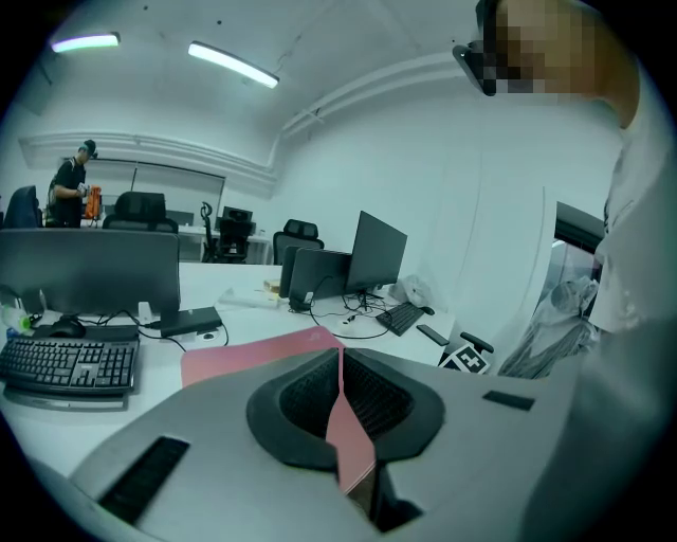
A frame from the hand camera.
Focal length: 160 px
Which object, pixel (x=442, y=211) or pixel (x=398, y=307), has more distance to the camera?
pixel (x=442, y=211)
Which object, pixel (x=328, y=170) or pixel (x=217, y=181), has more distance to the camera?
pixel (x=217, y=181)
Which object, pixel (x=318, y=320) or pixel (x=214, y=239), has more distance to the camera?
pixel (x=214, y=239)
In this picture, how far from the camera is pixel (x=323, y=129) (m)?
2.17
Distance between pixel (x=318, y=320) and pixel (x=214, y=239) please
Measure in m.
2.64
